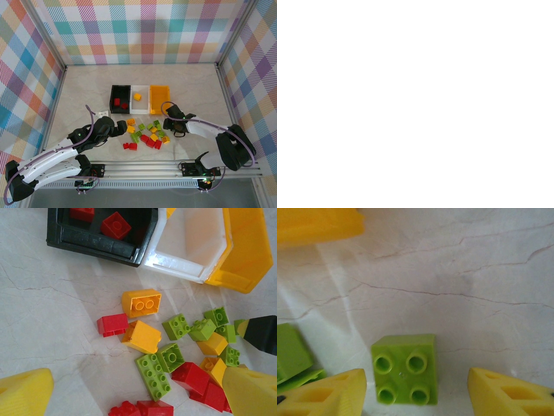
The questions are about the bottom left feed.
**Question:** gap between jaw tips and the black bin at (95, 245)?
Options: 13.2 inches | 6.9 inches
**Answer:** 6.9 inches

**Question:** Fingertips: closer than 3 inches to the long lime green brick at (154, 376)?
Options: No | Yes
**Answer:** No

